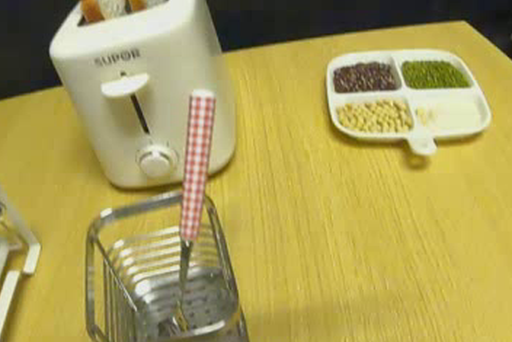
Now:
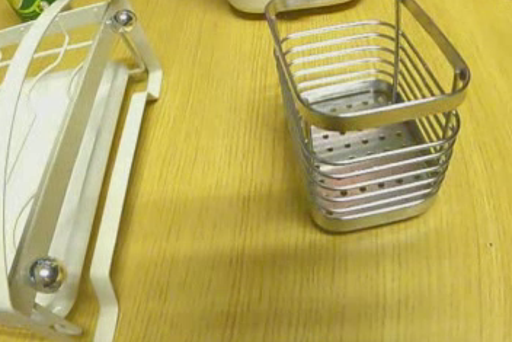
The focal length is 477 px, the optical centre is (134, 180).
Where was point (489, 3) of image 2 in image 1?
[355, 157]
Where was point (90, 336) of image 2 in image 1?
out of view
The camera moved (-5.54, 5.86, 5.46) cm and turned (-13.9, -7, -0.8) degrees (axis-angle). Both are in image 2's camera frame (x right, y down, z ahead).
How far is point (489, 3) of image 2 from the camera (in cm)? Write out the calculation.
Same point in image 1: (355, 157)
Lens distortion: too large to triangulate
Depth by eye: about 28.7 cm
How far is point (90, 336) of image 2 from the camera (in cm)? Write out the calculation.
Same point in image 1: out of view, so can't triangulate
Depth by eye: about 23.8 cm
